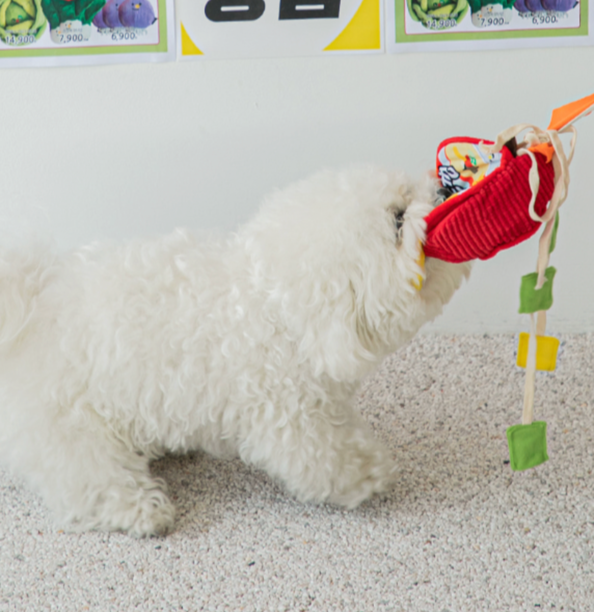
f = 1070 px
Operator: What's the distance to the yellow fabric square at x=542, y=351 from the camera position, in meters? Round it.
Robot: 0.99 meters
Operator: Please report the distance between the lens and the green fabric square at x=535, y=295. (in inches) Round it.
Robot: 37 inches
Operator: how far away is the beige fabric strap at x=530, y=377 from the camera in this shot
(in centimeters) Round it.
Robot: 99 centimeters
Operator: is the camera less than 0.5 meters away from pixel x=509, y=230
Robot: No
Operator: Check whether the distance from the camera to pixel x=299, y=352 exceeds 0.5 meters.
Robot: Yes
